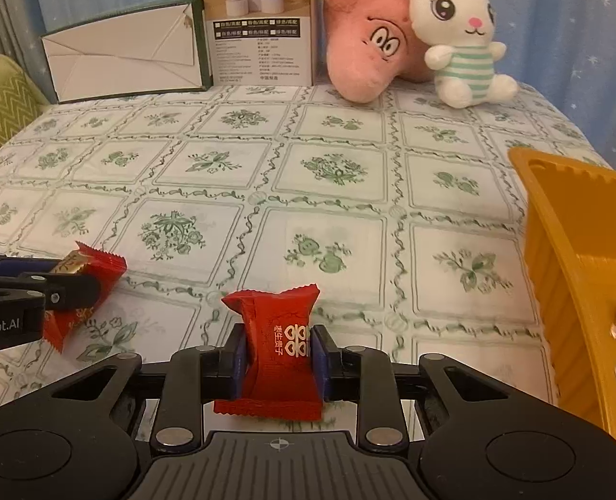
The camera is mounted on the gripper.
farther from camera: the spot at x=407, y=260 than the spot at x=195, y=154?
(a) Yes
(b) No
(b)
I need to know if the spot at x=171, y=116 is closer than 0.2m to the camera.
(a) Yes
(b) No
(b)
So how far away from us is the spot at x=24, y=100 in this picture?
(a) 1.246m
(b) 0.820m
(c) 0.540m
(b)
